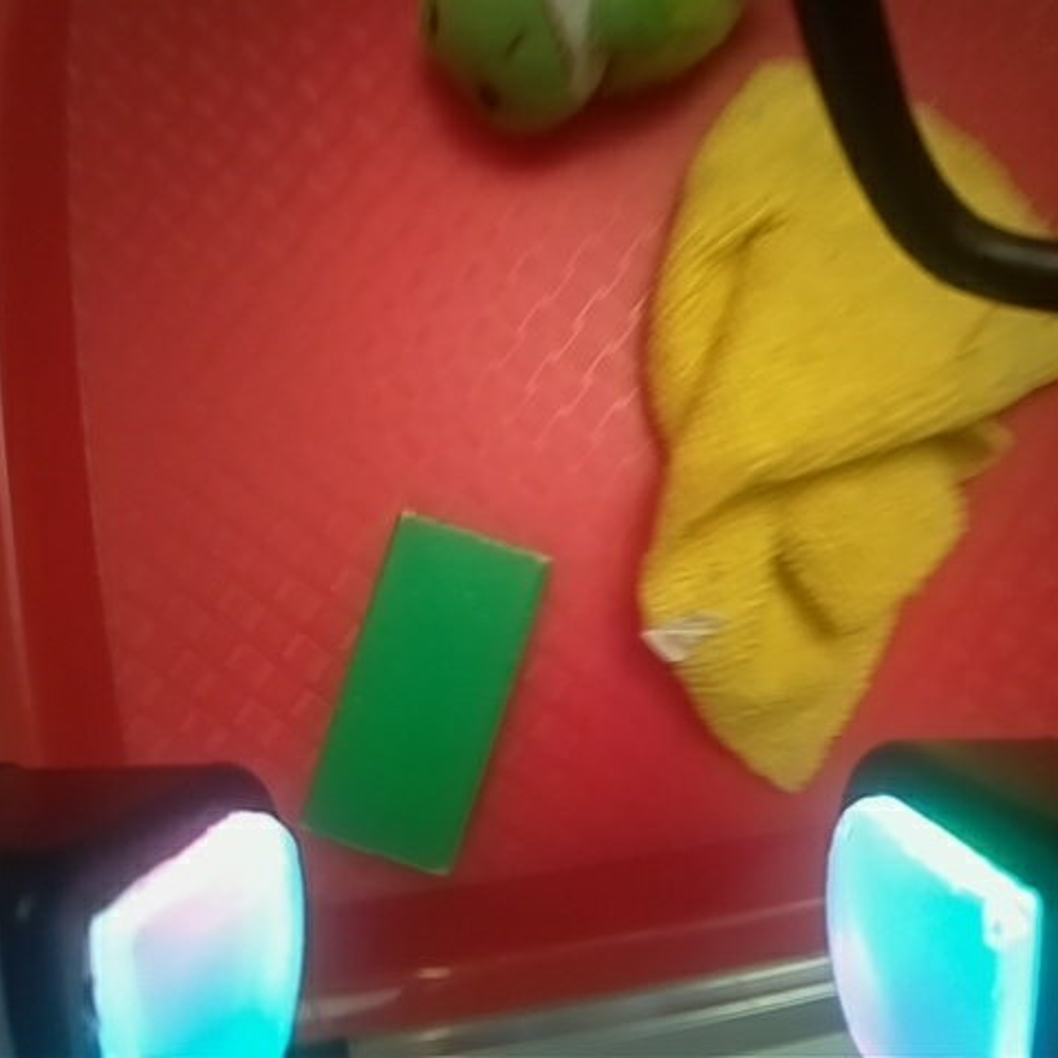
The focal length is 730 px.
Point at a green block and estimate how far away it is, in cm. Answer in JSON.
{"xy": [441, 640], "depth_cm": 13.6}
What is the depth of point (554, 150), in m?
0.154
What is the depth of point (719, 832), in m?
0.150
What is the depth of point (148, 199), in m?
0.152
